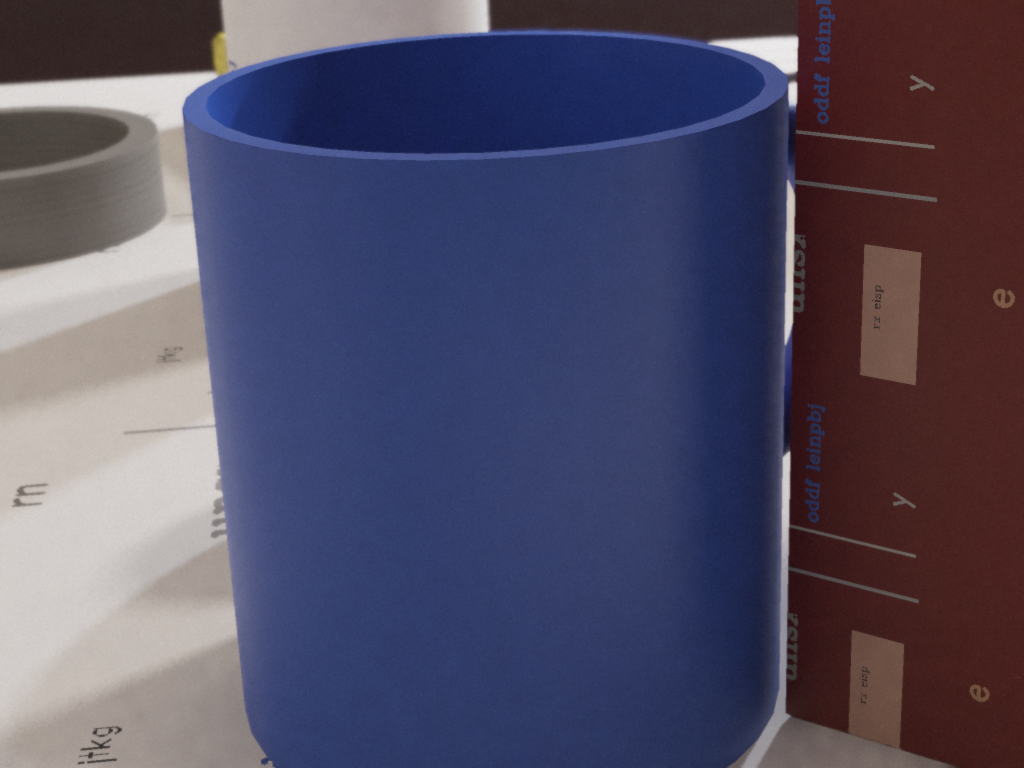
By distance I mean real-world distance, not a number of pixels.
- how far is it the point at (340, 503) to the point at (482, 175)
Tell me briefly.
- About 4.6 cm.
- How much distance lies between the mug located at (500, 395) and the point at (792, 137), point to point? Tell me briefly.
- Looks like 8.5 cm.
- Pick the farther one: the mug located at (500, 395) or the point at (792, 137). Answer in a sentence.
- The farther one is the point at (792, 137).
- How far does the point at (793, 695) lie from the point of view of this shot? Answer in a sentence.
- Its depth is about 25.5 cm.
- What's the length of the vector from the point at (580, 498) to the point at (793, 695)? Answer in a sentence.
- They're about 5.6 cm apart.
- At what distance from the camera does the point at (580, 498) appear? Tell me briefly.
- Approximately 21.9 cm.
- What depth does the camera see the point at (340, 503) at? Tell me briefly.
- Close to 22.3 cm.
